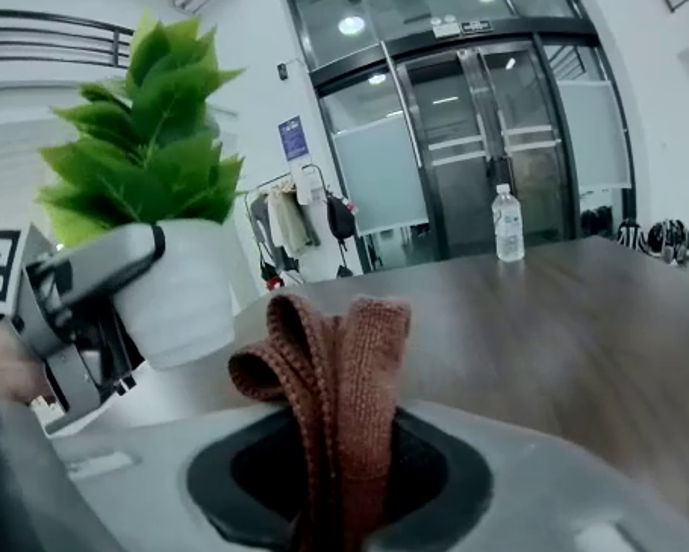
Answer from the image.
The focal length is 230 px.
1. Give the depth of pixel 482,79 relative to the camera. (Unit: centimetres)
168.2 centimetres
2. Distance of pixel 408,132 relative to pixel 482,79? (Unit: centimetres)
97.8 centimetres
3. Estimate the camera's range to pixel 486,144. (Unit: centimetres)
192.9 centimetres
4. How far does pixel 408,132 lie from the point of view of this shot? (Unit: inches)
85.5 inches
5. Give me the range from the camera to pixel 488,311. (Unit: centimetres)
36.4 centimetres
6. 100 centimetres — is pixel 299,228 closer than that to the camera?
no
